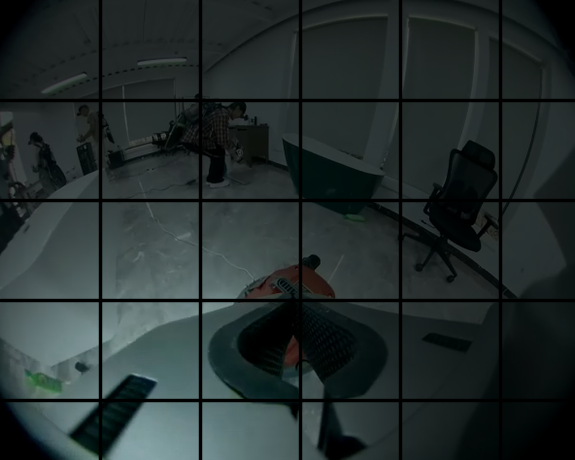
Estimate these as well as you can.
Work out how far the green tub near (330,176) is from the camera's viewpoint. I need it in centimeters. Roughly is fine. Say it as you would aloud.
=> one hundred thirty-seven centimetres
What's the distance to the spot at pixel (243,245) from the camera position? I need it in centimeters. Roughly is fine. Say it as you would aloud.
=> one hundred eight centimetres
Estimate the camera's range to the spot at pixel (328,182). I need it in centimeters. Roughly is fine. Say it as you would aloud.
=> one hundred forty-three centimetres
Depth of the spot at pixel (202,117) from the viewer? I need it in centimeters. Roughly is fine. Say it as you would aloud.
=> one hundred twenty-one centimetres
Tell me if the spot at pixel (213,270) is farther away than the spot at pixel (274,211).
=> nope
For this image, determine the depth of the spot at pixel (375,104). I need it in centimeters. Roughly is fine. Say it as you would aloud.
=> one hundred thirty centimetres
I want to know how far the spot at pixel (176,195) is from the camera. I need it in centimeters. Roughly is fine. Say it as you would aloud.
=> one hundred fifty-eight centimetres
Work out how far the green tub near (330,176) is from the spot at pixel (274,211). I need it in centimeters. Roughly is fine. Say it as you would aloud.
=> sixty-eight centimetres
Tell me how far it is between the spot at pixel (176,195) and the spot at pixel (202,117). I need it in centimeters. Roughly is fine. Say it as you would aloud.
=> ninety-eight centimetres
